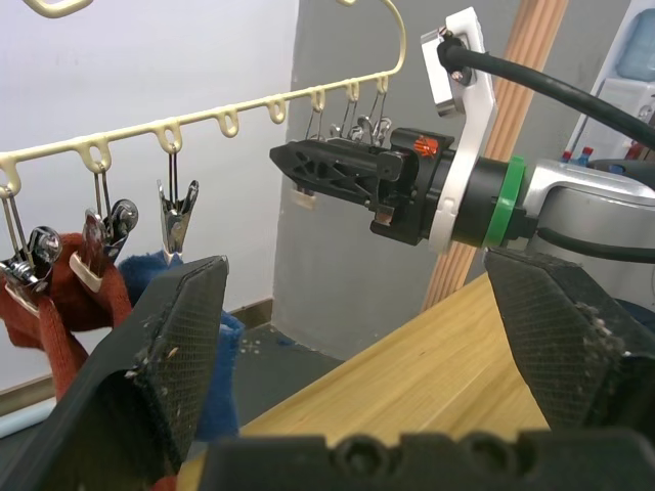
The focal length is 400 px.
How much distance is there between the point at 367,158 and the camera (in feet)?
0.681

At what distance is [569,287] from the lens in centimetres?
7.3

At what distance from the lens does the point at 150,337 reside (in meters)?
0.065

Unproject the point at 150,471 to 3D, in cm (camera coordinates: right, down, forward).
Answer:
(-3.1, 4.1, 6.9)

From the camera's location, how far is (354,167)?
8.15 inches

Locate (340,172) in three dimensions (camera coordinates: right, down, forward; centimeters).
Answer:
(0.7, -3.6, 21.2)

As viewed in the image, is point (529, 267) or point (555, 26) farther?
point (555, 26)

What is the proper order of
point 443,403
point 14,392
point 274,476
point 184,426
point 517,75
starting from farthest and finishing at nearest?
1. point 14,392
2. point 443,403
3. point 517,75
4. point 184,426
5. point 274,476

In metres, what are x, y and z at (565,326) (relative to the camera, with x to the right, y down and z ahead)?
(0.043, 0.016, 0.071)

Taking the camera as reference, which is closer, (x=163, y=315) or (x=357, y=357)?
(x=163, y=315)

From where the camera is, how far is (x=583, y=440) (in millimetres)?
51

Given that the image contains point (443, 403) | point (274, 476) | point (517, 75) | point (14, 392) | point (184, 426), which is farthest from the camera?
point (14, 392)

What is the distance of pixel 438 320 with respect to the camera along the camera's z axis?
0.484 meters

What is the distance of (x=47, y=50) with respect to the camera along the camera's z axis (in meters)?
0.671

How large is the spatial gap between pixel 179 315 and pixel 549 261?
0.075 meters

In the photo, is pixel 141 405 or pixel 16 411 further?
pixel 16 411

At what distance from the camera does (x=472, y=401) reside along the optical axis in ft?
1.270

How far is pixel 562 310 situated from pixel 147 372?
0.235 feet

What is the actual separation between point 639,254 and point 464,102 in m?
0.105

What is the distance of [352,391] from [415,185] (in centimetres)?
23.9

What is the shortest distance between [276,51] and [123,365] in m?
0.956

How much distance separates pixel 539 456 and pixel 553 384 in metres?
0.031

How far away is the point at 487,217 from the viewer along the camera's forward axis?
200mm
